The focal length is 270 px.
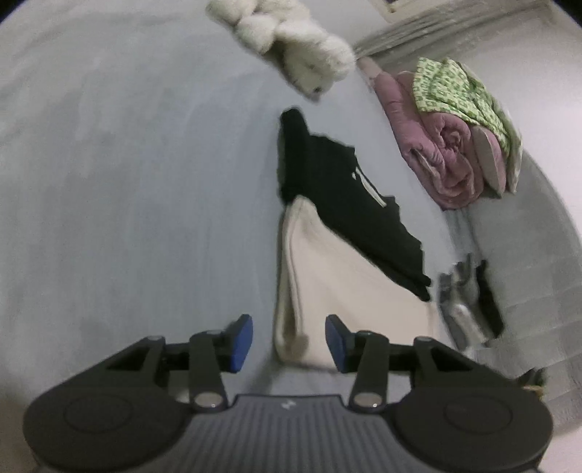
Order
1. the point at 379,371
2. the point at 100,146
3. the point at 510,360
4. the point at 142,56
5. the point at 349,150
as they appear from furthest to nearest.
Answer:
1. the point at 510,360
2. the point at 349,150
3. the point at 142,56
4. the point at 100,146
5. the point at 379,371

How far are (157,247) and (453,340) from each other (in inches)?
29.61

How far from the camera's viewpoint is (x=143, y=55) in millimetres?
172

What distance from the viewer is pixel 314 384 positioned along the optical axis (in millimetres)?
201

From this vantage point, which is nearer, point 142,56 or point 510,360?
point 142,56

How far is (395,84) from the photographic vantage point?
1031mm

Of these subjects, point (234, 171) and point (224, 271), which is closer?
point (224, 271)

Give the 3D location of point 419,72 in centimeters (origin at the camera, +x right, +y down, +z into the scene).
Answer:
(58.8, -82.0, 90.1)

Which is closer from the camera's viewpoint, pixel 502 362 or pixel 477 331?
pixel 477 331

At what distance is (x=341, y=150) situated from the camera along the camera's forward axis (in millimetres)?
382

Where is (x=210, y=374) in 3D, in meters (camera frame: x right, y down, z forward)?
(-0.023, 0.035, 0.072)

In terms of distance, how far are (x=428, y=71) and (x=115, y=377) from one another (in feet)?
4.527

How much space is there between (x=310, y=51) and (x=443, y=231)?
87.3 cm

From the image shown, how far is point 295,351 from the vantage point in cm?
18.6

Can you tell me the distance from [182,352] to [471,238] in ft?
4.186

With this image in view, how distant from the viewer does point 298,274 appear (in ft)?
0.703

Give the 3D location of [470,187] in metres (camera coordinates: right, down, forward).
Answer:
(0.822, -0.312, 0.997)

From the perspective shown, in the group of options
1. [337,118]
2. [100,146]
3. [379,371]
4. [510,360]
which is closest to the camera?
[379,371]

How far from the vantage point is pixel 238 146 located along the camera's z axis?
9.03 inches

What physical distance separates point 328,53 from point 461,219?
3.510 feet

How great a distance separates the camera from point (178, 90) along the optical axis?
194 mm

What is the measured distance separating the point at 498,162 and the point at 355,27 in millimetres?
1734

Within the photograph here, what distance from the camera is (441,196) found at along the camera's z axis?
3.473ft
